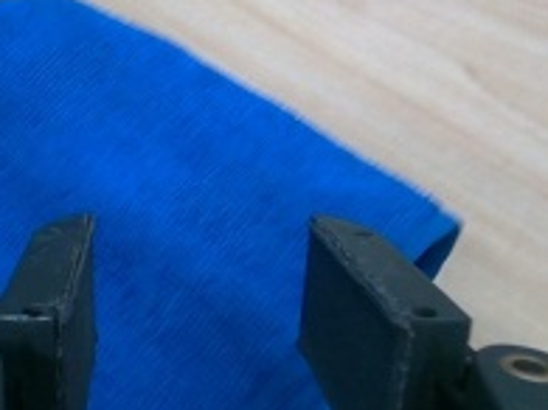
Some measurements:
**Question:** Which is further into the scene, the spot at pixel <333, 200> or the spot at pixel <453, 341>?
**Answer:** Probably the spot at pixel <333, 200>.

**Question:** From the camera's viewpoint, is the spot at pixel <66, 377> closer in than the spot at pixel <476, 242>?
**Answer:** Yes

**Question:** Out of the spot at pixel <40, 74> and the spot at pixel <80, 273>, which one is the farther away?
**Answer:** The more distant is the spot at pixel <40, 74>.

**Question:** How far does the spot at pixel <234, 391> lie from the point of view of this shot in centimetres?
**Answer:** Close to 13.1 centimeters.

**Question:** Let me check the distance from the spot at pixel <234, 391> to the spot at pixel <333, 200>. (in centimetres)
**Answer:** They're about 4.8 centimeters apart.

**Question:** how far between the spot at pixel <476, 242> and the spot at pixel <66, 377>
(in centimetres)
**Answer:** I get 12.9 centimeters.

